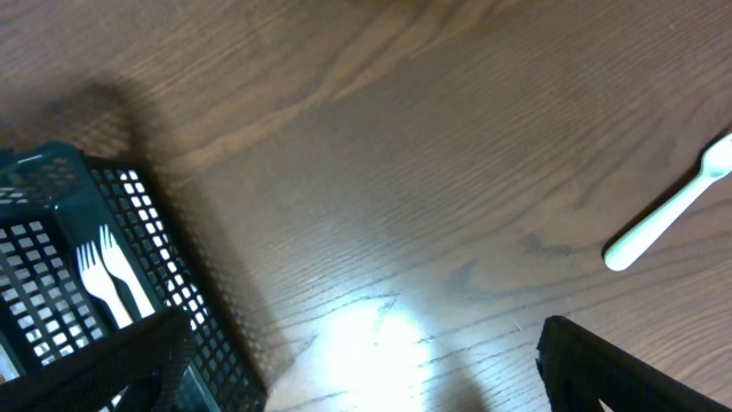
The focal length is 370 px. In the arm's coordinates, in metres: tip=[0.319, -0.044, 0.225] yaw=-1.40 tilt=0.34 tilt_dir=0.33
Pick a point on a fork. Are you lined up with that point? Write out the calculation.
Fork: pixel (97, 282)
Going straight down, the gripper lands at: (379, 219)
Error right in the picture ≈ -0.260 m
Error up in the picture ≈ -0.061 m
Picture right, in the arm's axes = (cos(yaw), sin(yaw)) = (cos(-1.40), sin(-1.40)) = (0.170, -0.985)
Picture up, in the arm's axes = (-sin(yaw), cos(yaw)) = (0.985, 0.170)
Move = error right × picture right + error up × picture up = -0.260 × (0.170, -0.985) + (-0.061) × (0.985, 0.170) = (-0.104, 0.246) m
Target = tip + move = (0.319, -0.044) + (-0.104, 0.246) = (0.215, 0.202) m
Distance to move = √((-0.104)² + 0.246²) = 0.267 m
Lined up (within 0.02 m)? 0.267 ≥ 0.02, so no
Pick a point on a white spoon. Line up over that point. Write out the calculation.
White spoon: pixel (636, 240)
Going straight down, the gripper lands at: (379, 219)
Error right in the picture ≈ 0.220 m
Error up in the picture ≈ -0.015 m
Picture right, in the arm's axes = (cos(yaw), sin(yaw)) = (cos(-1.40), sin(-1.40)) = (0.170, -0.985)
Picture up, in the arm's axes = (-sin(yaw), cos(yaw)) = (0.985, 0.170)
Move = error right × picture right + error up × picture up = 0.220 × (0.170, -0.985) + (-0.015) × (0.985, 0.170) = (0.023, -0.219) m
Target = tip + move = (0.319, -0.044) + (0.023, -0.219) = (0.342, -0.263) m
Distance to move = √(0.023² + (-0.219)²) = 0.220 m
Lined up before moving (within 0.02 m)? 0.220 ≥ 0.02, so no
